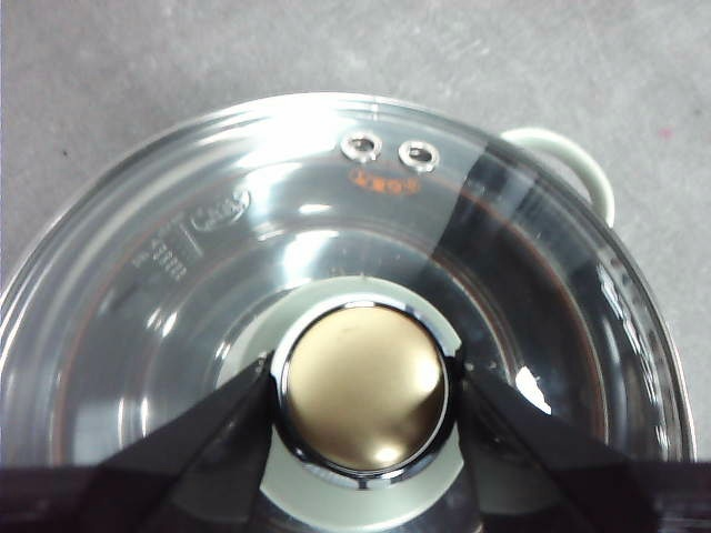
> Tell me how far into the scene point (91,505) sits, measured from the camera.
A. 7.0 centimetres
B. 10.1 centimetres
A
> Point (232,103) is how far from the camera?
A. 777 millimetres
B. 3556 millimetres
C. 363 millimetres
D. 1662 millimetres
C
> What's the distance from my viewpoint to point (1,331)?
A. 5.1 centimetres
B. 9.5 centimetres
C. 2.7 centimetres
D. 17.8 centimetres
D
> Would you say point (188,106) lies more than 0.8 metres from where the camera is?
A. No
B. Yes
A
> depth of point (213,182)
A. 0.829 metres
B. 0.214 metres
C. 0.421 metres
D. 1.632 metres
B
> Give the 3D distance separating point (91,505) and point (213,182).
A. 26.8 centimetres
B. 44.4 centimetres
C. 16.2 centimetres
C
